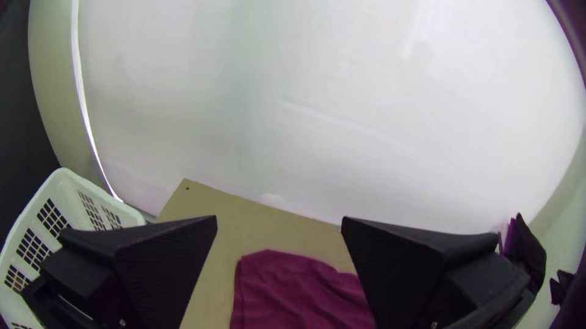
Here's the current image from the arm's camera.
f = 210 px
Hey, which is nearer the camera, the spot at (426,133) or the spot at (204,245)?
spot at (204,245)

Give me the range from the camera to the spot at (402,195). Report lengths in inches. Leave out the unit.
17.9

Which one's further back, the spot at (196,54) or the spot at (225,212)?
spot at (225,212)

